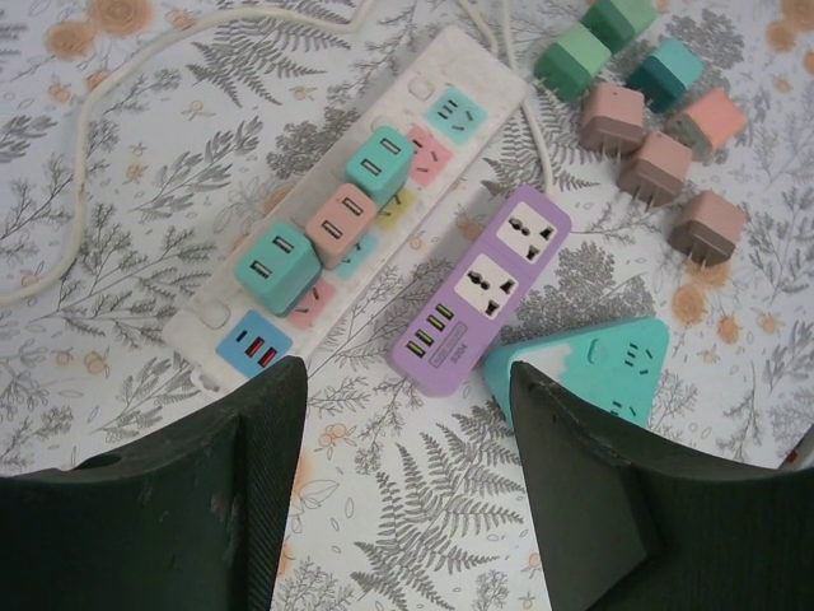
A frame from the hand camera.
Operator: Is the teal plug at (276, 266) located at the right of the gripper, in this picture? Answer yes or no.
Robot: no
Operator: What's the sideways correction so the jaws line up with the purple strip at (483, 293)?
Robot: right by 5.1 centimetres
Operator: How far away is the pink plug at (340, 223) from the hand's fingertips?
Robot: about 14.8 centimetres
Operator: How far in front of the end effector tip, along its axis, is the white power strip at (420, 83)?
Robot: about 26.5 centimetres
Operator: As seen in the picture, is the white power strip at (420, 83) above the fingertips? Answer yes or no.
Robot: yes
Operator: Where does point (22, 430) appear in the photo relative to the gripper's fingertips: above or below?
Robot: below
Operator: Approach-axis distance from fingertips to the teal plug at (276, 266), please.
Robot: about 10.5 centimetres
